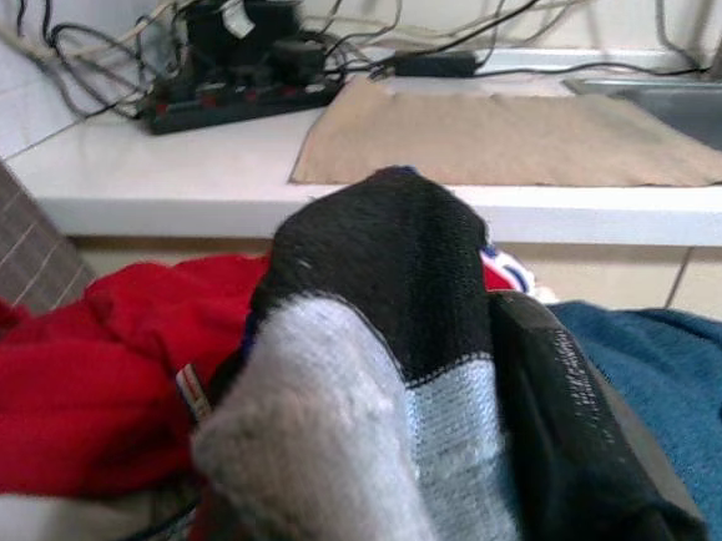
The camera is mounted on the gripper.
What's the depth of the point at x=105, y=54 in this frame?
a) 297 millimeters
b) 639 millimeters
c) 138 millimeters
b)

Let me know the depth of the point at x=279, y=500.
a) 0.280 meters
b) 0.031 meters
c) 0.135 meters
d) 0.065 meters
d)

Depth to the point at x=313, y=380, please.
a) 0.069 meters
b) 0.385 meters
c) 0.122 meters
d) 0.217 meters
a)

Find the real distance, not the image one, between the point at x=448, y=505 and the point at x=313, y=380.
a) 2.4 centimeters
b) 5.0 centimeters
a)

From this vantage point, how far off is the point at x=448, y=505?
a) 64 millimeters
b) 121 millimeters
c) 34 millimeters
a)

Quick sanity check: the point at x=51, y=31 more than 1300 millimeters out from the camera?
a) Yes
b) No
b)

